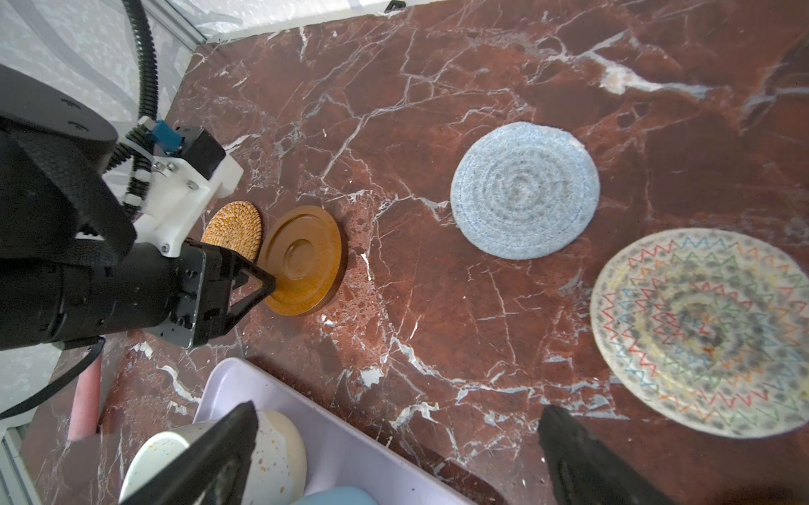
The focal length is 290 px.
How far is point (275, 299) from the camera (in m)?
0.294
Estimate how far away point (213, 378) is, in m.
0.298
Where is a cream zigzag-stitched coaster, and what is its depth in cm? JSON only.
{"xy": [700, 333], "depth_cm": 16.2}
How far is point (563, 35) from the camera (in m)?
0.246
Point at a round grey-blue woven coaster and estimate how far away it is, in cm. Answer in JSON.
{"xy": [525, 187], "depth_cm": 22.2}
